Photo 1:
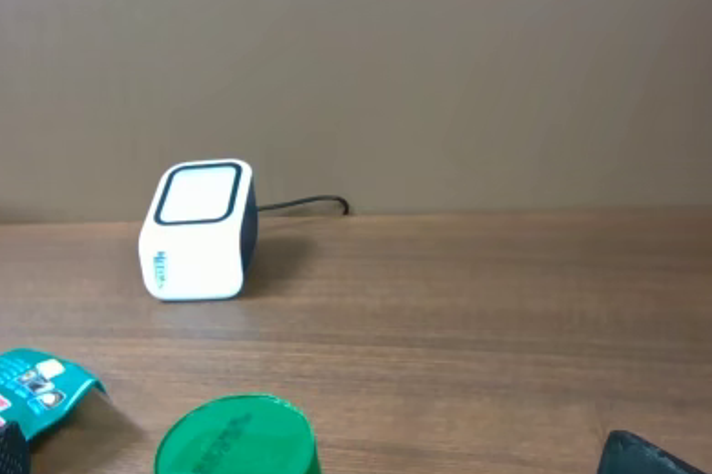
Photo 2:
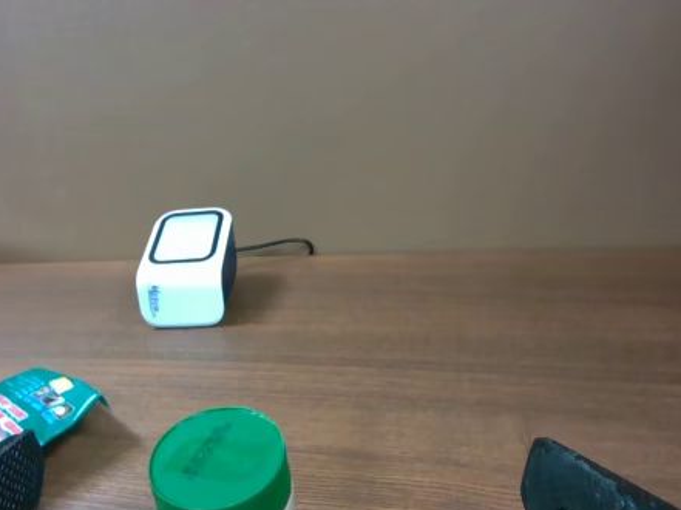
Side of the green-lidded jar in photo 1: left.
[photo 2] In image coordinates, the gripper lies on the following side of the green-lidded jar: right.
